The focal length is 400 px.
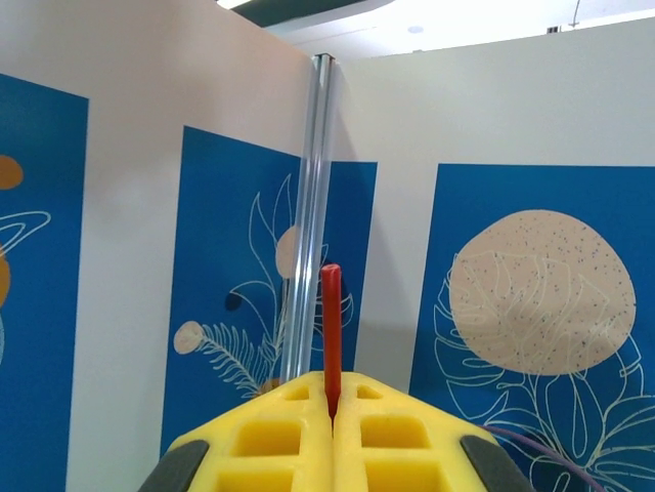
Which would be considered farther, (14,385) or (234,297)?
(234,297)

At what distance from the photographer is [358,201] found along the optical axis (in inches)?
29.02

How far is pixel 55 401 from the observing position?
466mm

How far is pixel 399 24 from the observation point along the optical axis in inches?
106.91

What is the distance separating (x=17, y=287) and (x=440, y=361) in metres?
0.573

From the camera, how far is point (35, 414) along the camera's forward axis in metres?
0.450

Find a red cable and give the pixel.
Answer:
[331, 319]

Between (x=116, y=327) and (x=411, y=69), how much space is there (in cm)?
60.1

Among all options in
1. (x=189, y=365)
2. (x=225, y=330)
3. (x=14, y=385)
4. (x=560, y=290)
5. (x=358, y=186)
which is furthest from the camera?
(x=358, y=186)

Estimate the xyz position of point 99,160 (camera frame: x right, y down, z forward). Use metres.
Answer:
(-0.271, -0.101, 0.475)

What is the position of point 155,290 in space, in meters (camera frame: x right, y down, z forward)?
(-0.238, 0.062, 0.552)

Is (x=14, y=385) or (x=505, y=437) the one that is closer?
(x=14, y=385)

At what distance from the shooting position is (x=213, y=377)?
0.653 metres

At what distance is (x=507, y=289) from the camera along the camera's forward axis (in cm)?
59.0

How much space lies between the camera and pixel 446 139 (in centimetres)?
64.5

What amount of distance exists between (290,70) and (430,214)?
1.160 feet

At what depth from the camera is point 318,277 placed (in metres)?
0.766

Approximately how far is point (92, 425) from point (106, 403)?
0.096 feet
